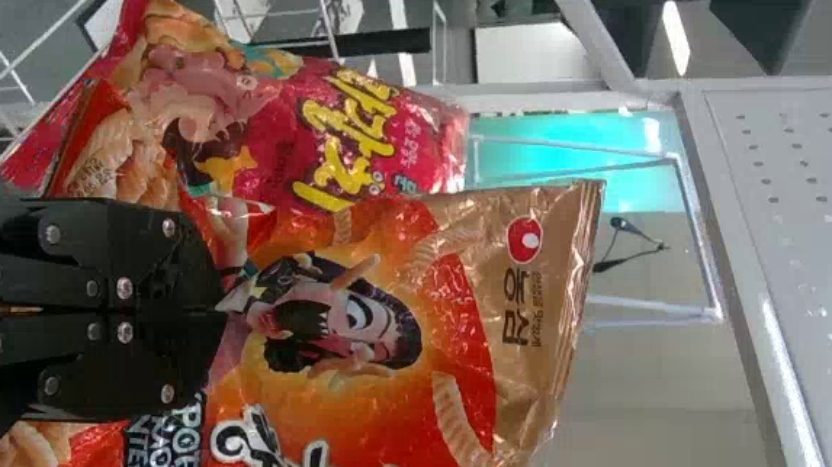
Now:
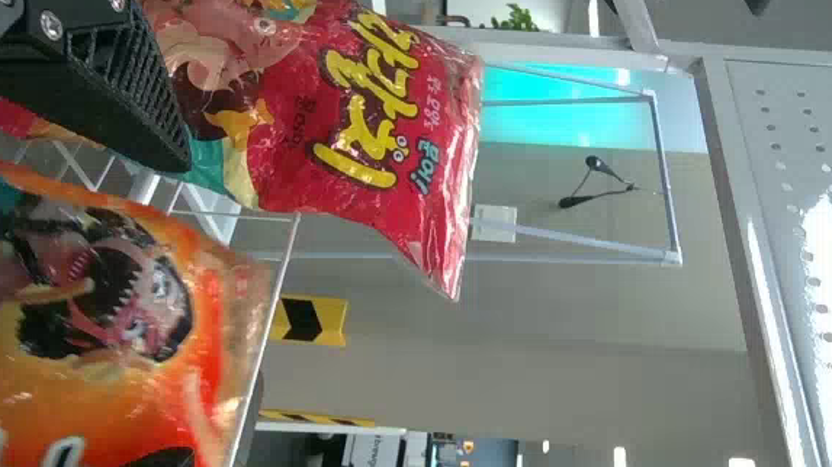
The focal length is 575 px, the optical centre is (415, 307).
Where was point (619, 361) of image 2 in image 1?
[668, 426]
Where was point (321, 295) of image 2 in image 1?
hidden
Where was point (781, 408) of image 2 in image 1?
[777, 413]
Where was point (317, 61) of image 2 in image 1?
[294, 109]
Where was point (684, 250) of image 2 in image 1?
[727, 307]
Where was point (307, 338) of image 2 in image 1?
hidden
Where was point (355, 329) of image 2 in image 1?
hidden
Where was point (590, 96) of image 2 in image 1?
[619, 163]
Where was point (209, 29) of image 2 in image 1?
[198, 89]
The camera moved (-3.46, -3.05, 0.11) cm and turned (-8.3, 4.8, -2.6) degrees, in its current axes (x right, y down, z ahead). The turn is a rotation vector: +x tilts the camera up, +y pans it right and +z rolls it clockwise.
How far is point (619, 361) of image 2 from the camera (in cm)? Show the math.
Same point in image 1: (668, 426)
Lens distortion: small
Without the rotation = (668, 426) rotated by (8.3, -4.8, 2.6) degrees = (605, 348)
Disparity in x = 605 - 619 = -14 px
Pixels from centre = 605 - 415 = 190 px
Depth = (focal length * move right - pixels from centre * move ahead) / disparity = (575 * (-3.46) - 190 * 0.11) / (-14) = (-1989.5 - 20.9) / (-14) = -2010.4 / (-14) = 143.6 cm
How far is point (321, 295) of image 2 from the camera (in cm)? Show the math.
Same point in image 1: hidden, so can't triangulate
Depth: about 151.8 cm
